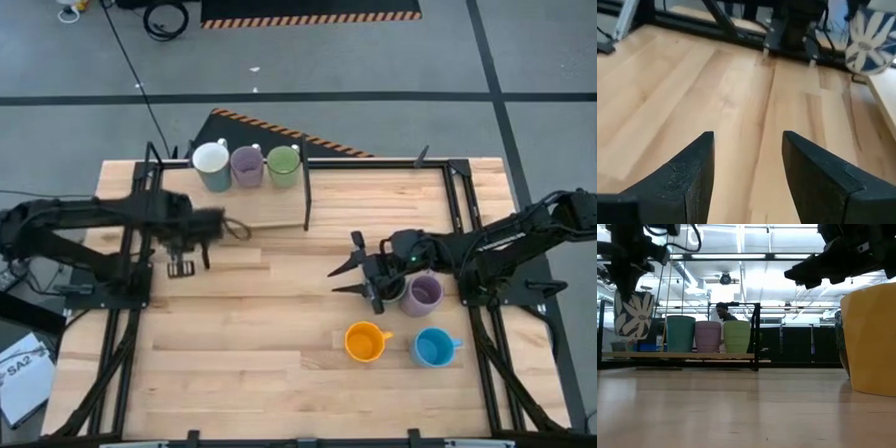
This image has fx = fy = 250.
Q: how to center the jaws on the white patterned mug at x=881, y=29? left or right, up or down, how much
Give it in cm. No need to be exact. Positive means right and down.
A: (20, -2)
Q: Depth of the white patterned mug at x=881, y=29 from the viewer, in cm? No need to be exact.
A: 35
